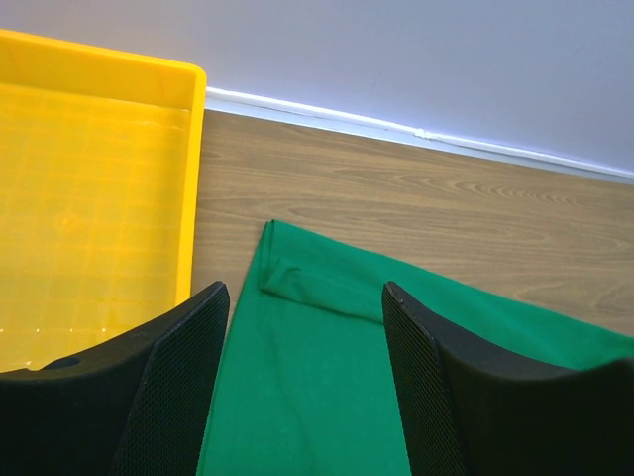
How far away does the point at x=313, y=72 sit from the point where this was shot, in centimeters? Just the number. 52.3
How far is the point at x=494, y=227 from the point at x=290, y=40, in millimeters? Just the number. 379
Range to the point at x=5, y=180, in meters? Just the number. 0.379
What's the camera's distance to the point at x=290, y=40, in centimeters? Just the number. 48.2
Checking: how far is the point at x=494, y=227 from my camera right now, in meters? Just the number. 0.560
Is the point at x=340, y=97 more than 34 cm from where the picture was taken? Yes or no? yes
